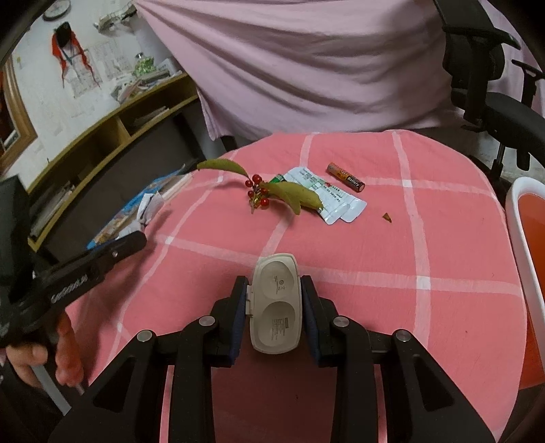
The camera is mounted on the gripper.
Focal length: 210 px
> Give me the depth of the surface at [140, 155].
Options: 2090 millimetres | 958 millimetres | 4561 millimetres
958 millimetres
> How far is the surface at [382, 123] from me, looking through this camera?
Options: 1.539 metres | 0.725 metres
0.725 metres
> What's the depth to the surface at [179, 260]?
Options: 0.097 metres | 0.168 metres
0.168 metres
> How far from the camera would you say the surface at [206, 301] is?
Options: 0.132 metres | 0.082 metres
0.132 metres
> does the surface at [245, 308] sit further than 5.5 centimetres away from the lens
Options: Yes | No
Yes
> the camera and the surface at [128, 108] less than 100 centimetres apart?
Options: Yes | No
Yes
